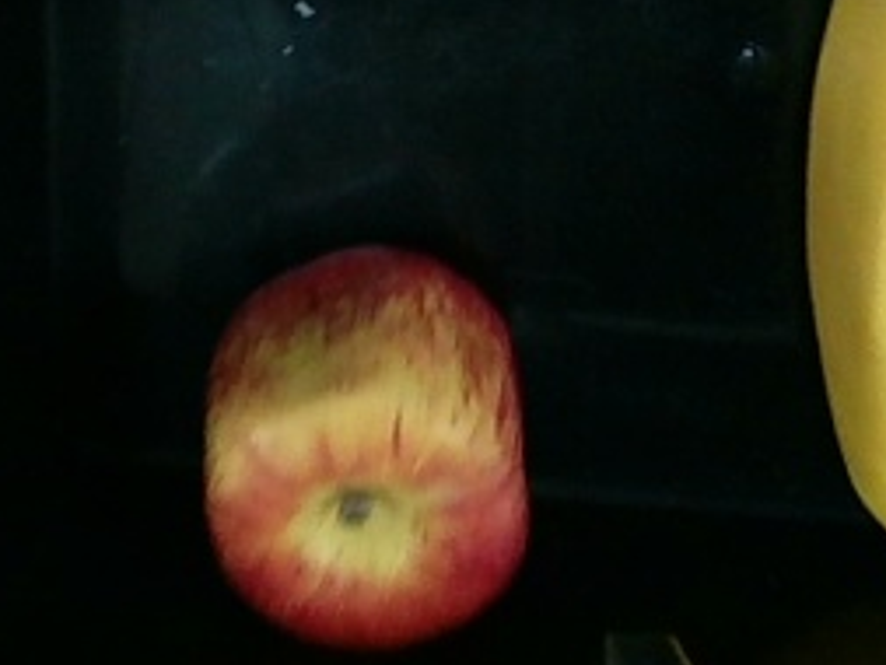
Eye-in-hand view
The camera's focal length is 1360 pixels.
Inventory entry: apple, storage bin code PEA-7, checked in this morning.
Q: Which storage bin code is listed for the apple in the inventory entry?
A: The apple's listed storage bin code is PEA-7.
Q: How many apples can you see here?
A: Just one apple.
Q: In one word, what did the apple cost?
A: Unknown
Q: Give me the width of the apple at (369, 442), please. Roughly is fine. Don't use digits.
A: Sixty-one millimetres
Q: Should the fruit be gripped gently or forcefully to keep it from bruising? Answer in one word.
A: Gently
